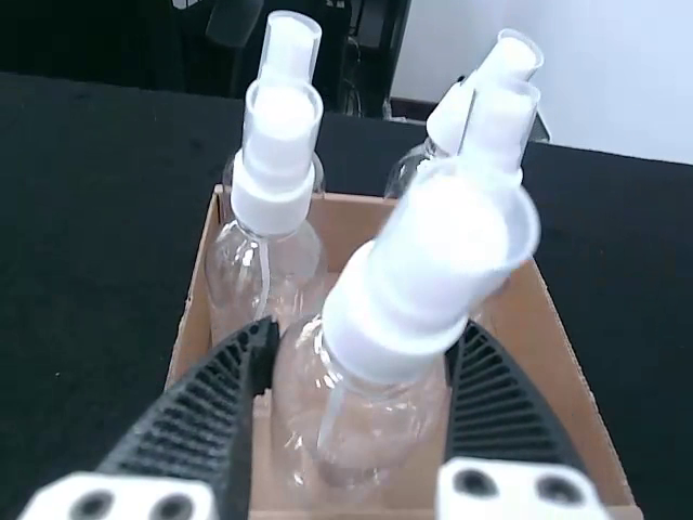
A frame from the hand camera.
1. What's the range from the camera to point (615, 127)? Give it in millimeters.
Depth: 890 mm.
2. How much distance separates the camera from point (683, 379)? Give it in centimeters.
25.4 cm or so.
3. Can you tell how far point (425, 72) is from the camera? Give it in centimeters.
160.9 cm or so.
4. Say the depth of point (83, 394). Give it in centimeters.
I'd estimate 21.6 cm.
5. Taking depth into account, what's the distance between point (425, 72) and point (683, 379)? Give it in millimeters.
Estimated: 1509 mm.
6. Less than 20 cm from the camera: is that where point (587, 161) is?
No
